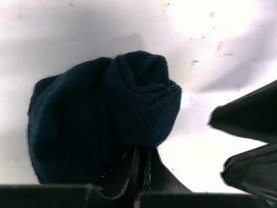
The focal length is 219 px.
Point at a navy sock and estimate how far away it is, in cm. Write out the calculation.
Pixel: (105, 118)
Endpoints: (28, 147), (178, 85)
Size in pixels = √((178 - 28)² + (147 - 85)²) = 162 px
True size ≈ 8.8 cm
Depth = focal length × true size / size in pixels = 219 × 8.8 / 162 = 11.9 cm
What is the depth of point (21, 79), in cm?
11.0
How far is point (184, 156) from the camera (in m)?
0.20
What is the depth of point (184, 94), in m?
0.18
